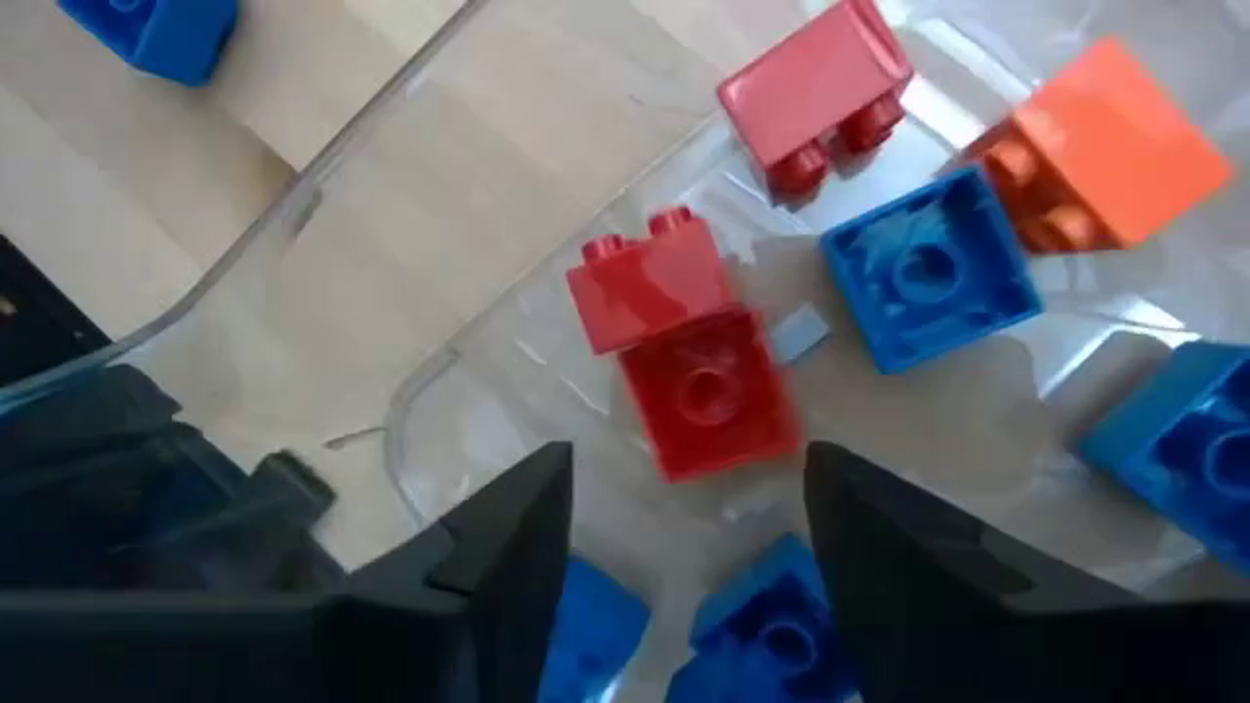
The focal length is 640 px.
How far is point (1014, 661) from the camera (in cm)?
5.6
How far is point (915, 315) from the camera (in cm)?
13.0
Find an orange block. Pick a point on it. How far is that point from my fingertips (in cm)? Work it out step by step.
Where the fingertips would meet: pixel (690, 462), depth ≈ 10.9 cm
Orange block: pixel (1110, 143), depth ≈ 10.9 cm
Forward = object depth − fingertip depth = 10.9 − 10.9 = 0.0 cm
Right of the fingertips ≈ 7.3 cm
Down from the fingertips ≈ -5.5 cm
Straight-line distance = √(forward² + right² + down²) = √(0.0² + 7.3² + (-5.5)²) = 9.1 cm
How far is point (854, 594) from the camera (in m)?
0.09
